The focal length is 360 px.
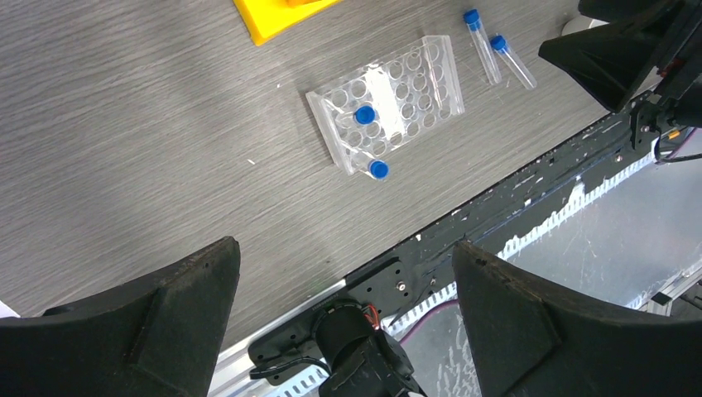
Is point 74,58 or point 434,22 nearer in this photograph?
point 74,58

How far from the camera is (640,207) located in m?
0.624

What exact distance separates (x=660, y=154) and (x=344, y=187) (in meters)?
0.564

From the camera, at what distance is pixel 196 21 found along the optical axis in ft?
0.858

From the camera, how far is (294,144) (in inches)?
12.88

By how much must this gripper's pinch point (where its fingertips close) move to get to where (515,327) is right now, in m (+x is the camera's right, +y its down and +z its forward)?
(0.045, 0.015, -0.057)

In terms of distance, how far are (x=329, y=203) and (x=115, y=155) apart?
0.188 metres

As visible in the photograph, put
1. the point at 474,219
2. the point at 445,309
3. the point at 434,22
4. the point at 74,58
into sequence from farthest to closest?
the point at 445,309
the point at 474,219
the point at 434,22
the point at 74,58

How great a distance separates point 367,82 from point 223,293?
0.232 meters

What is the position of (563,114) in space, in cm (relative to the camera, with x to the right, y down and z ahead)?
(27.6, -11.2, 46.0)

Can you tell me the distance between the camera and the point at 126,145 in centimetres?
27.3

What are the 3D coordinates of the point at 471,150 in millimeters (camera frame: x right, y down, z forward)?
(141, -58, 417)

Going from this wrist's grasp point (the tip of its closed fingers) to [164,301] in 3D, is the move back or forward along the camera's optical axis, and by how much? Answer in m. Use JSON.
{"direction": "back", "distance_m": 0.060}

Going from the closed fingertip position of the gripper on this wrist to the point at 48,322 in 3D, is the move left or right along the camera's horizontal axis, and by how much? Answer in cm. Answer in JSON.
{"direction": "left", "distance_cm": 4.6}

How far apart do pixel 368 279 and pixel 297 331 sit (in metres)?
0.099

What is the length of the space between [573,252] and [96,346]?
0.667 meters

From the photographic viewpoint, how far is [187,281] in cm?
10.1

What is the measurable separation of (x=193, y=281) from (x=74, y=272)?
0.856 feet

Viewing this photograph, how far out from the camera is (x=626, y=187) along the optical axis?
582 mm

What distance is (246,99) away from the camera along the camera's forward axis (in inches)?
11.65

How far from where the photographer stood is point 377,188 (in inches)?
15.08

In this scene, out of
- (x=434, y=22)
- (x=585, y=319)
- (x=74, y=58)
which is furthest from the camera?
(x=434, y=22)

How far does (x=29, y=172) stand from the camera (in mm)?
254

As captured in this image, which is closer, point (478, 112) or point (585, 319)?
point (585, 319)

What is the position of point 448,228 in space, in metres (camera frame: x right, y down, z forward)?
(0.122, 0.035, 0.448)

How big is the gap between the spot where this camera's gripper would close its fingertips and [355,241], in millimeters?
249

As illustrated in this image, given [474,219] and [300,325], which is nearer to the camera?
[300,325]
